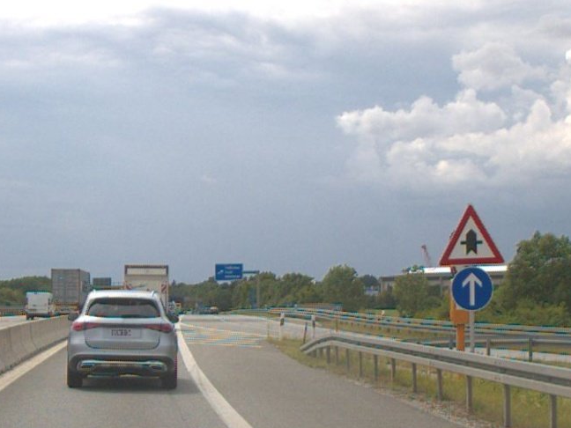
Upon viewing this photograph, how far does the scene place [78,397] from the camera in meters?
21.3

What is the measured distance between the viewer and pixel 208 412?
747 inches

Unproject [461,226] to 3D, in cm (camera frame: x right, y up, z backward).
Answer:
(307, -23, -2543)

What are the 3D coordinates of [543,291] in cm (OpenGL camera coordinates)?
(1180, -344, -6693)

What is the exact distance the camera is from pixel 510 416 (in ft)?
60.5

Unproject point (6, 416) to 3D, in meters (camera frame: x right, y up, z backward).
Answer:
(-3.50, -2.43, -17.56)

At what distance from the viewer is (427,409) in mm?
20019

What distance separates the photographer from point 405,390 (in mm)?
24300

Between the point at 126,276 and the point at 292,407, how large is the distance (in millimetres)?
50895

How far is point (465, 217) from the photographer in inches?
1002

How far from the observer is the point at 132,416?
58.9 feet

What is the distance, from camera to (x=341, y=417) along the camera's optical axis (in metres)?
18.5

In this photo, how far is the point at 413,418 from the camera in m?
18.5

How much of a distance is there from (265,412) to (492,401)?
410 cm
